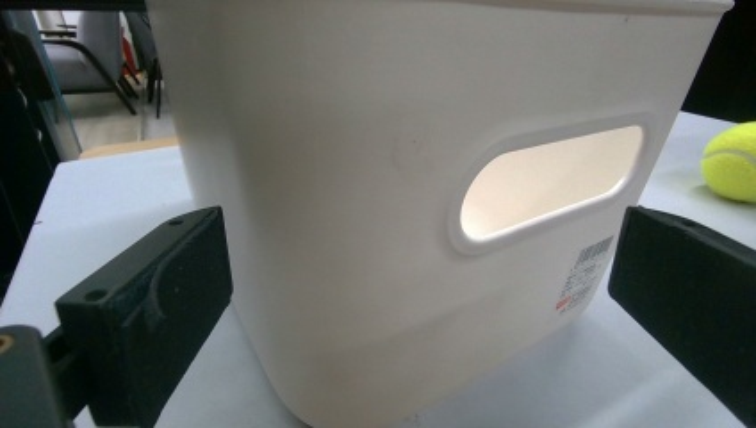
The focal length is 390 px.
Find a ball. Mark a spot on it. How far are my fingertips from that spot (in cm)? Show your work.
Where the fingertips would meet: at (412, 221), depth ≈ 11.2 cm
Ball: at (733, 161), depth ≈ 32.1 cm
Forward = object depth - fingertip depth = 32.1 - 11.2 = 20.9 cm
Right of the fingertips ≈ 28.8 cm
Down from the fingertips ≈ -4.6 cm
Total distance = √(forward² + right² + down²) = √(20.9² + 28.8² + (-4.6)²) = 35.9 cm
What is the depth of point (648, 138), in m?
0.155
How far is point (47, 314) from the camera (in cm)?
21.0
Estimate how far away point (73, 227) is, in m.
0.283
